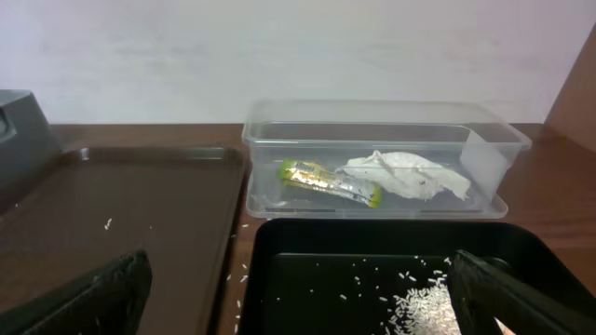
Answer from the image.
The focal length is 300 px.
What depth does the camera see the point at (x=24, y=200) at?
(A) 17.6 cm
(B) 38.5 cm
B
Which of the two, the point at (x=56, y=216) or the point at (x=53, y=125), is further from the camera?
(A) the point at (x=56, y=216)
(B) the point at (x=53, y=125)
B
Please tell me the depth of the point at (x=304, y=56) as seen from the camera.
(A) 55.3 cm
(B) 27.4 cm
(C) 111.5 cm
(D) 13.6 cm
A
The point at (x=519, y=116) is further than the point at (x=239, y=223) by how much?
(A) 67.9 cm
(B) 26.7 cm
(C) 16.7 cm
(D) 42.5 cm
B
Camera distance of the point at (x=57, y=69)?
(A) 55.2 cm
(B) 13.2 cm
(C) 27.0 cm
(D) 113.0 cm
A
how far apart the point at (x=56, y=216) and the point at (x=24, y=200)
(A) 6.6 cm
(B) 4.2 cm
A
